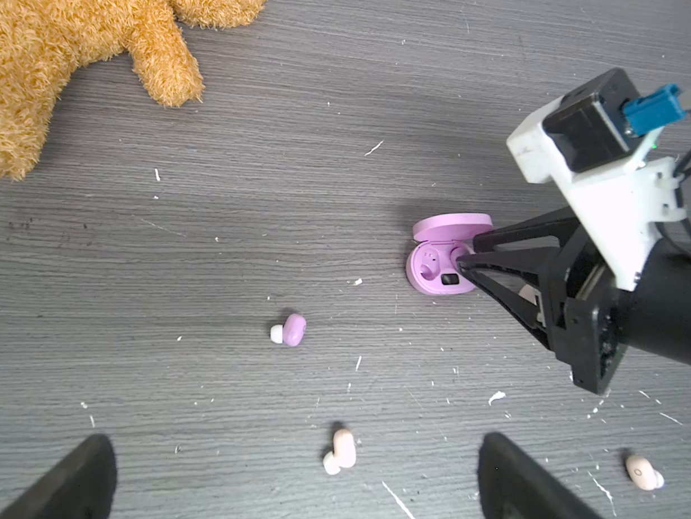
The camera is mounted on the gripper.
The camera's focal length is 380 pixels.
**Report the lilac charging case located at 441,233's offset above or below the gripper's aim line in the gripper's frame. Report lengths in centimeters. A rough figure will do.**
4 centimeters down

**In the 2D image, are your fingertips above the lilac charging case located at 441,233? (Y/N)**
N

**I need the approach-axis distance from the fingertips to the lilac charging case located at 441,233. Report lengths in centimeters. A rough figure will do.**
20 centimeters

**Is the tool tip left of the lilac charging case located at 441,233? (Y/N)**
Y

